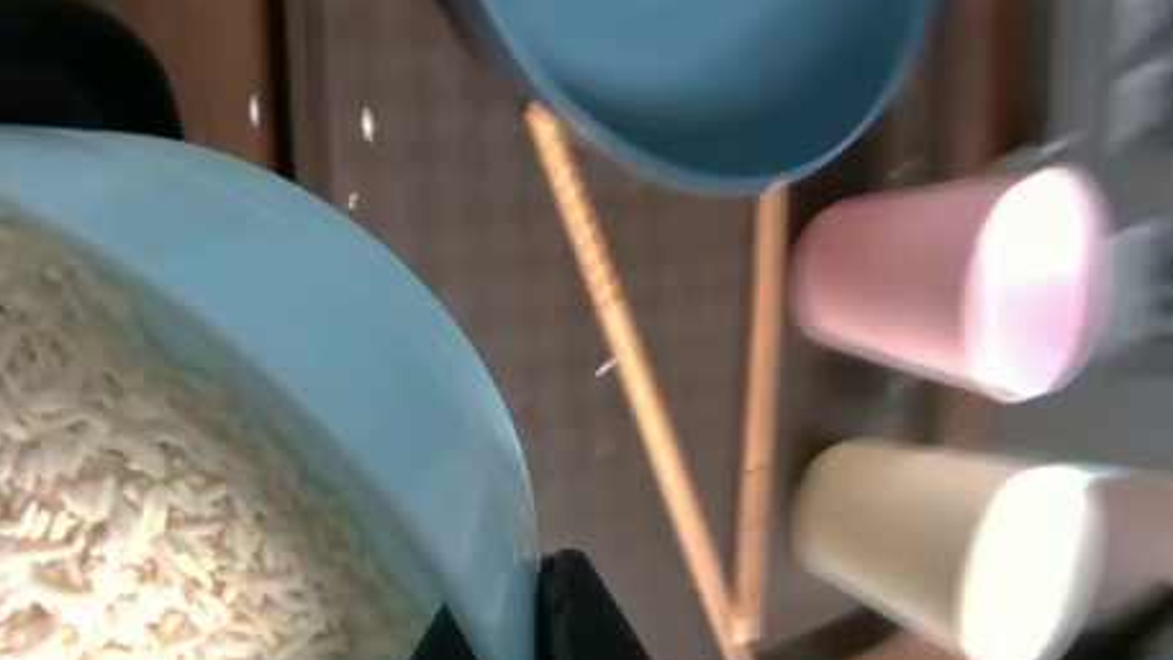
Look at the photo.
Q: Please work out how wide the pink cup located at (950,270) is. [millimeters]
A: 71
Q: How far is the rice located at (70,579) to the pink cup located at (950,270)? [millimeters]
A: 256
